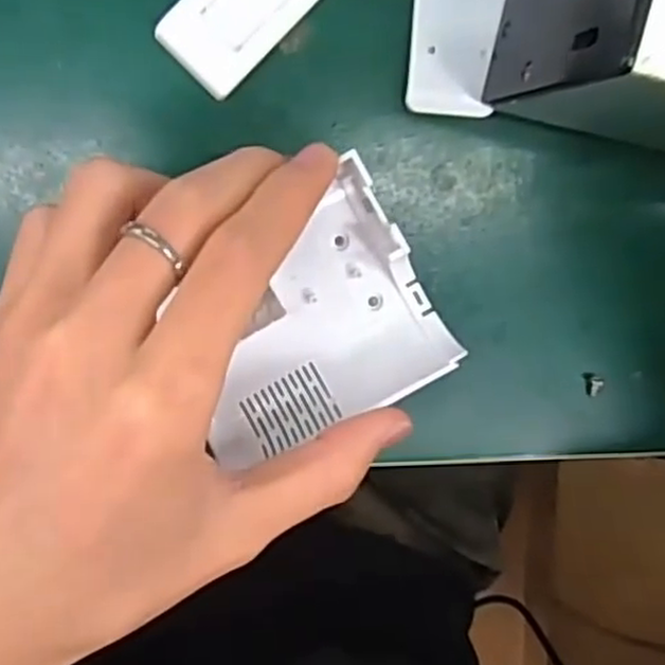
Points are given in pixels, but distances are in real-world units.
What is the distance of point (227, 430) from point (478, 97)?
126 mm

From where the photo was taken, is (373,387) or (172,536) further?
(373,387)

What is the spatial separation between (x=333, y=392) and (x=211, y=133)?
0.282 ft

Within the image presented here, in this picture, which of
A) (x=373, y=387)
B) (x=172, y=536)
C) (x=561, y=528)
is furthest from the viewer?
(x=561, y=528)

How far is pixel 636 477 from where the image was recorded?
0.401 metres

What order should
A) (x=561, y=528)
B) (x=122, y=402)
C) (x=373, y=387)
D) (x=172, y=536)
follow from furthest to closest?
(x=561, y=528)
(x=373, y=387)
(x=172, y=536)
(x=122, y=402)

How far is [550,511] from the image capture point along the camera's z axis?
0.438 m

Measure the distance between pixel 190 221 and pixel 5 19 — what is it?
91mm

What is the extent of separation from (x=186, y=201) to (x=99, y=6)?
3.05 inches

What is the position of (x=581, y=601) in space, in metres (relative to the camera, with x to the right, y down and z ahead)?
(0.125, 0.138, 0.427)

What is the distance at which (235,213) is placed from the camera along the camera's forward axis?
18.4 centimetres

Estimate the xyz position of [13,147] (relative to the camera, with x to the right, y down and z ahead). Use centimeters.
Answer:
(-9.6, -5.5, 21.3)

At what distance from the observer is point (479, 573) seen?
1.522ft

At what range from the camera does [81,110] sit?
215mm

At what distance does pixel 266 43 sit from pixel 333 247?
6.3cm

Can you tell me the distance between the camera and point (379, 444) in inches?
8.53

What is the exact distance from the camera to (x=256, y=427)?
231 mm

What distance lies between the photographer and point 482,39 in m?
0.232

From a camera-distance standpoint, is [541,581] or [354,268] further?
[541,581]

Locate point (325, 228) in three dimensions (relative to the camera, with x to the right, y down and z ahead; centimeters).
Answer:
(-0.4, -3.2, 22.8)

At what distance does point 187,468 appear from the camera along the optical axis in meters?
0.169

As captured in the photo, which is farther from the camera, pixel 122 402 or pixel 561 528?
pixel 561 528

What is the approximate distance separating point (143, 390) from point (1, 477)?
0.042 metres
